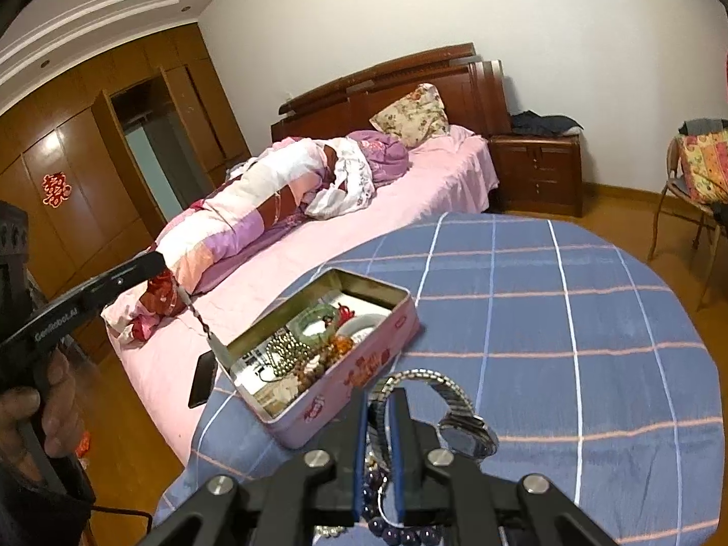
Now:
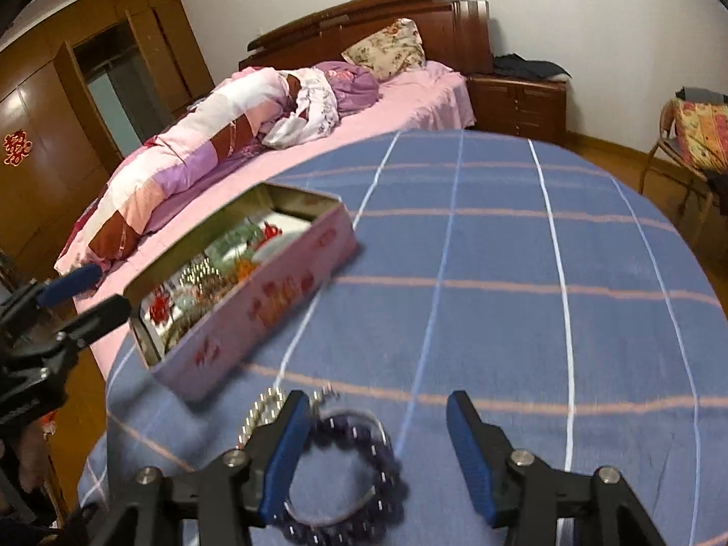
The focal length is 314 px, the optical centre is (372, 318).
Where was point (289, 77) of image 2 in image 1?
[326, 148]
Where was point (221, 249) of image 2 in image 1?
[302, 324]
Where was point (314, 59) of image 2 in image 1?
[344, 125]
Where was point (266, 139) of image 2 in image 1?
[308, 209]
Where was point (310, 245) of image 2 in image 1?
[389, 328]
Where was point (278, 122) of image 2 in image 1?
[318, 193]
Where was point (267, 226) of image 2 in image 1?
[340, 306]
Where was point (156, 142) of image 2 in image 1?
[204, 206]
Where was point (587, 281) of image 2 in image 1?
[593, 345]
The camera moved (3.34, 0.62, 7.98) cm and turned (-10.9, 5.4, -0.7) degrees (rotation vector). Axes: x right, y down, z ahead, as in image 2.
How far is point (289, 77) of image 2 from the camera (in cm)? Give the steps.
Match in image 1: (326, 148)
Lens distortion: too large to triangulate
Depth by eye ~ 92.9 cm
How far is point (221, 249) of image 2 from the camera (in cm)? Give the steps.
Match in image 1: (302, 324)
Lens distortion: too large to triangulate
Depth by eye ~ 30.1 cm
